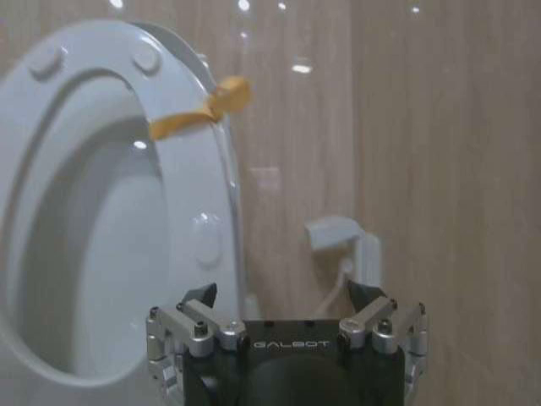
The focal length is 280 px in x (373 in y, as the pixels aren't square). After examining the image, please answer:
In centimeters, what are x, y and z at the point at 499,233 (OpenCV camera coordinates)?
(28.6, 2.5, 34.5)

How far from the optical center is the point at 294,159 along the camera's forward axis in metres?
0.73

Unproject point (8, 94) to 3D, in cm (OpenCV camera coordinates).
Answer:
(-34.6, -11.0, 35.5)

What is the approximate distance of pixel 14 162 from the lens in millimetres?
340

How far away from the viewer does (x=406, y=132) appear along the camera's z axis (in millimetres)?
555

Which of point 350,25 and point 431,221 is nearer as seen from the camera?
point 431,221

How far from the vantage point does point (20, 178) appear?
348 mm

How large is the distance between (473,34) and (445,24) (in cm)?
7.1

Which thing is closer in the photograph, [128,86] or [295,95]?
[128,86]

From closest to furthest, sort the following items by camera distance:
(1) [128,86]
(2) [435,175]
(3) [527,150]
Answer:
1. (3) [527,150]
2. (1) [128,86]
3. (2) [435,175]

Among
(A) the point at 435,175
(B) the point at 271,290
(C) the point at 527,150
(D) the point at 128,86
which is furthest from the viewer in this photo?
(B) the point at 271,290

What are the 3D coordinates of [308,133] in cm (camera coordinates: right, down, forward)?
(9.3, -14.9, 73.6)

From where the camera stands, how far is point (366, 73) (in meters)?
0.74

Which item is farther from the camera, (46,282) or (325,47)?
(325,47)

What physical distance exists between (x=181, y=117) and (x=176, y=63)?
0.07 m

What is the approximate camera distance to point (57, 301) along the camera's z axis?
0.40 meters

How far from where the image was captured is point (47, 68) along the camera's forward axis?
14.18 inches

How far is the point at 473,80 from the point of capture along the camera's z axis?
1.266 ft

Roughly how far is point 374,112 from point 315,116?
0.15m

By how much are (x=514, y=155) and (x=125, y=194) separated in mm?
536

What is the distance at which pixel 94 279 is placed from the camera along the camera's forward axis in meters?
0.42

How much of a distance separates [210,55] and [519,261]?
70.8cm

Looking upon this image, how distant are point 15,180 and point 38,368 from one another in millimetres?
175
